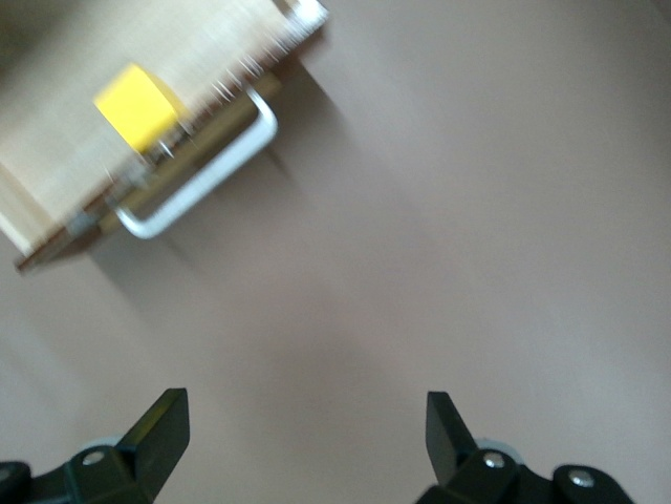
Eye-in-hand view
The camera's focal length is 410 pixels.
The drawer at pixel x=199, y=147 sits thirty-six centimetres from the camera.
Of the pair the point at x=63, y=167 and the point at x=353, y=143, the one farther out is the point at x=353, y=143.
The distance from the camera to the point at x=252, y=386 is fifty-two centimetres.
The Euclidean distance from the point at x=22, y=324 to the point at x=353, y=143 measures forty-nine centimetres.
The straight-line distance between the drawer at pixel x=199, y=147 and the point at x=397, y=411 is thirty-nine centimetres.
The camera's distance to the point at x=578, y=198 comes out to forty-eight centimetres.
